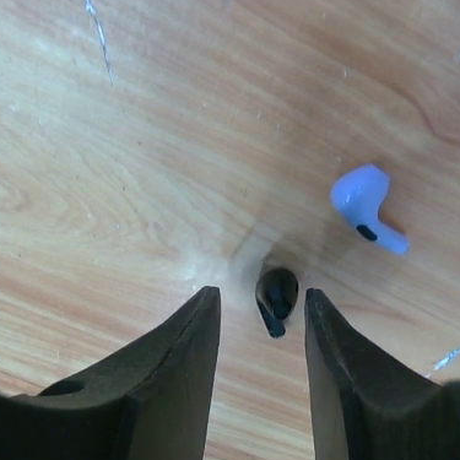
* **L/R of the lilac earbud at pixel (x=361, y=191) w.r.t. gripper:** right
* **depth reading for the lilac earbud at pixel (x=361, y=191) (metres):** 0.125
